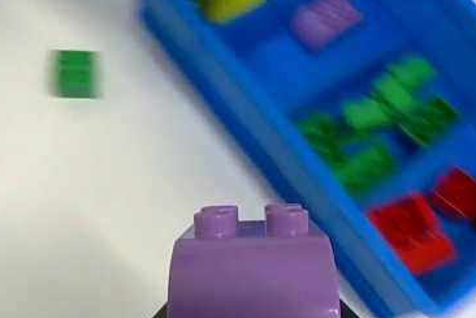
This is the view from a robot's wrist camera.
Is the red lego brick at (x=457, y=197) to the right of the green brick at (x=72, y=73) or to the left of it, in the image?
a: right b: left
a
Quick check: is the green brick at (x=72, y=73) more than 0.05 metres wide?
a: Yes b: No
b
In the image, should the red lego brick at (x=457, y=197) move up or down to reach the green brick at (x=72, y=73)?
a: down b: up
b
